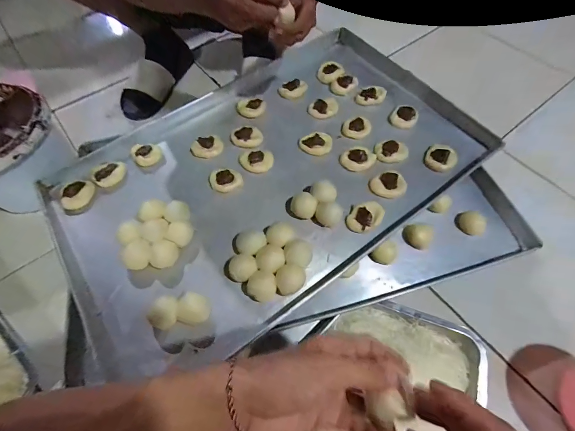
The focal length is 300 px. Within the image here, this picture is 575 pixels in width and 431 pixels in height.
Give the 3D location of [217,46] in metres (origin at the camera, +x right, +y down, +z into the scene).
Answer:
(-0.210, -0.505, 0.895)

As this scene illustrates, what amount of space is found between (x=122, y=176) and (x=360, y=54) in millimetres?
567

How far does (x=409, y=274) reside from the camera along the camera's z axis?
47.8 cm

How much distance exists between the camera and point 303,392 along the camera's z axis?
0.208m

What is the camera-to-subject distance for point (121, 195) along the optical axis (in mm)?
539

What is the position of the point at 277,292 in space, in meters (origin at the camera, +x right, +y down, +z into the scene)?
(-0.014, 0.112, 0.431)

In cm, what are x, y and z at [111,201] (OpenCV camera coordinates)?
(-31.5, -2.6, 53.6)

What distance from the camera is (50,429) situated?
0.214m

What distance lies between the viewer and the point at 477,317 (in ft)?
1.857

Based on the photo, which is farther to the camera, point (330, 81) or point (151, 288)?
point (330, 81)

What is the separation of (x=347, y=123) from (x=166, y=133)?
1.159 feet

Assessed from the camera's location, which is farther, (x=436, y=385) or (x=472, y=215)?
(x=472, y=215)

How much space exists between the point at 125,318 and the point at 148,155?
0.945 feet

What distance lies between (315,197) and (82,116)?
2.365 ft

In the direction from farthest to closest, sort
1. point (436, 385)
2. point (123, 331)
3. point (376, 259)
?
point (376, 259) > point (123, 331) > point (436, 385)

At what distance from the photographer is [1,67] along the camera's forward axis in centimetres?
110.4

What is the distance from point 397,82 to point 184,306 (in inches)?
23.72

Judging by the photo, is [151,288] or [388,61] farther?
[388,61]

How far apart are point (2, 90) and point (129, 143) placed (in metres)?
0.305

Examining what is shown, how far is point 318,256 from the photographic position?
0.469 m

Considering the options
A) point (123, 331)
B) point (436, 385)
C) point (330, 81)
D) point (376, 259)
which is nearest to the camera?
point (436, 385)

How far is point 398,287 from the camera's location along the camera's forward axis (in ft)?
1.532

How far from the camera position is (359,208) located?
1.595 ft
